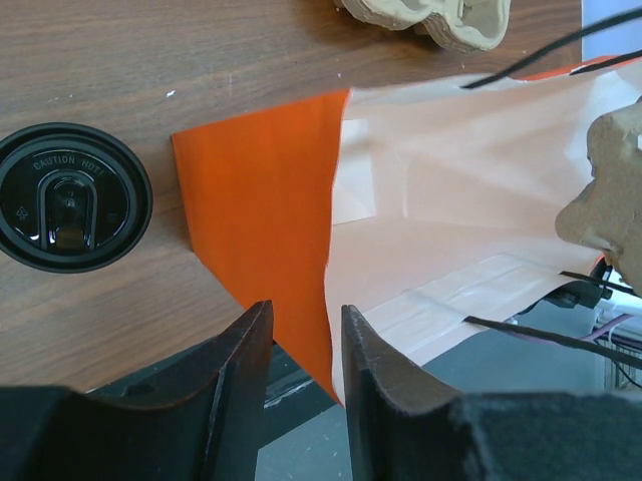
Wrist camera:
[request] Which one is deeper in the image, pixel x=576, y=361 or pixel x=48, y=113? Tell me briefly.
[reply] That would be pixel x=576, y=361.
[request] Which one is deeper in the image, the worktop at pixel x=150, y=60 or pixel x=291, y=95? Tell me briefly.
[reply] That would be pixel x=291, y=95.
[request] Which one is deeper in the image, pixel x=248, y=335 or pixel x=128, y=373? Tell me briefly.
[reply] That would be pixel x=128, y=373.
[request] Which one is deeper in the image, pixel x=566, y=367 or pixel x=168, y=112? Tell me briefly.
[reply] That would be pixel x=566, y=367.
